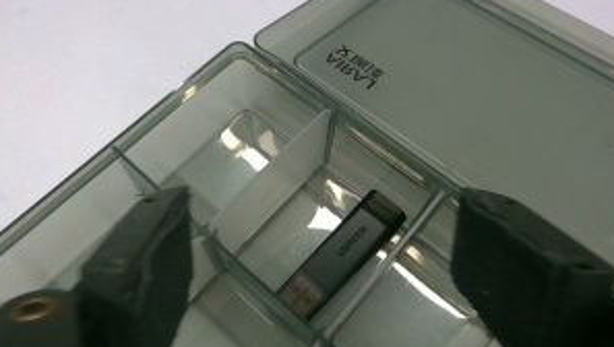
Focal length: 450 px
Taking depth into account, the point at (534, 36) and the open organizer box seen at (234, 164) are 162 mm apart.
Taking depth into account, the small USB flash drive seen at (340, 253) and the point at (40, 50) are 184 mm apart.
Taking depth into account, the point at (21, 73) and the point at (482, 226) are 227 mm apart.
Taking depth into account, the point at (575, 317) and the point at (426, 178) are 98 mm apart.
The distance between the lens and the small USB flash drive seen at (340, 253) is 173 mm.
The point at (52, 42) appears at a camera distance of 228 mm.
The point at (40, 50) is at a depth of 225 mm.
The estimated depth of the open organizer box seen at (234, 164) from the camera is 199 mm.
